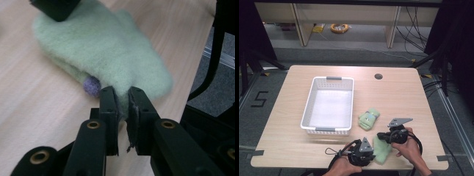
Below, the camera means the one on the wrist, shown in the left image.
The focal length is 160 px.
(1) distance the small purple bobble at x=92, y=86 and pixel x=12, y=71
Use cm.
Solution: 7.2
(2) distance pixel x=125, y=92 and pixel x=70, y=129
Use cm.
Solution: 4.7
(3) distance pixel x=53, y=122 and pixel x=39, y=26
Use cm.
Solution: 6.4
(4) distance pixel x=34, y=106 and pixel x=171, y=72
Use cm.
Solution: 11.9
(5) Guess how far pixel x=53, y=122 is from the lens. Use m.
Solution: 0.109
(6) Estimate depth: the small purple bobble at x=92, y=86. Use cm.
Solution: 10.1
